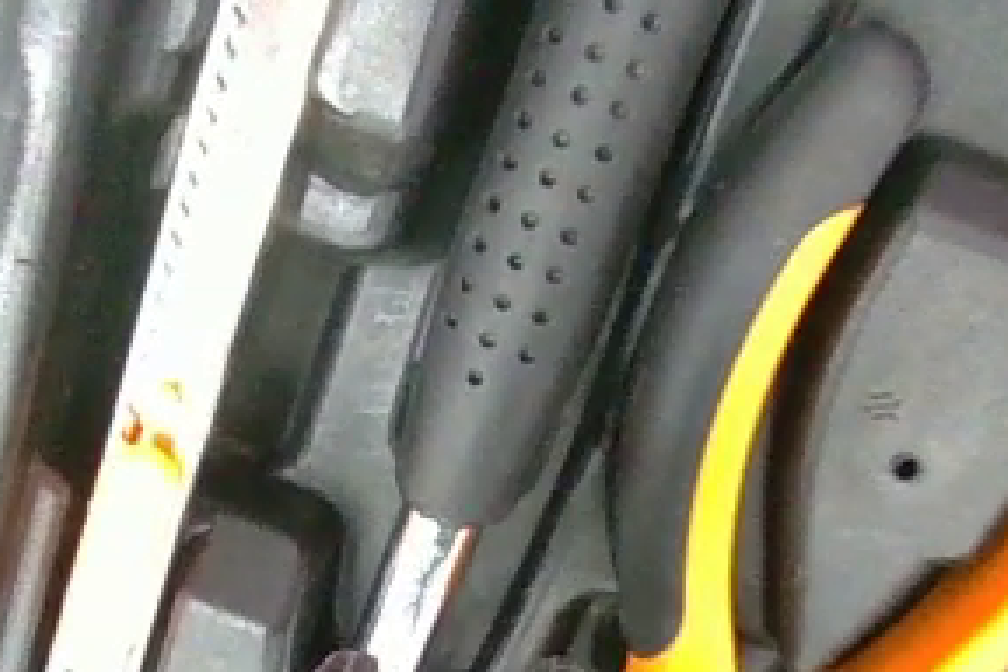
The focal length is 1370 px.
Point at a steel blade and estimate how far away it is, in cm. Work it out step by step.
Pixel: (243, 215)
Edges: (170, 198), (268, 226)
Size in pixels = √((268 − 170)² + (226 − 198)²) = 102 px
True size ≈ 1.1 cm
Distance from the camera = focal length × true size / size in pixels = 1370 × 1.1 / 102 = 14.8 cm
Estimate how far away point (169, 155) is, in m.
0.14
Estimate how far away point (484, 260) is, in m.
0.14
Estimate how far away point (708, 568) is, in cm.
14.9
